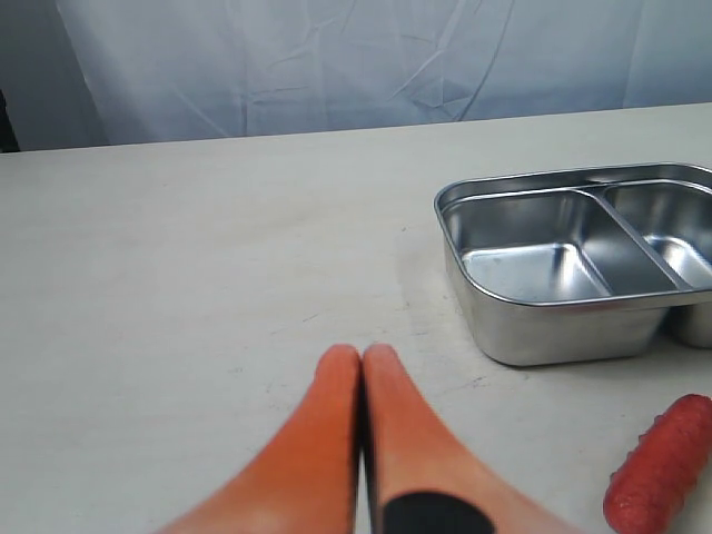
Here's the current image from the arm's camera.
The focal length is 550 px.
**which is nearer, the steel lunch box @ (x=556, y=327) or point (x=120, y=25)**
steel lunch box @ (x=556, y=327)

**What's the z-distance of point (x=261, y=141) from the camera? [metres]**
0.661

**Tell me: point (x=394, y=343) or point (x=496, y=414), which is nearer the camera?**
point (x=496, y=414)

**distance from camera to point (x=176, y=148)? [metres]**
0.656

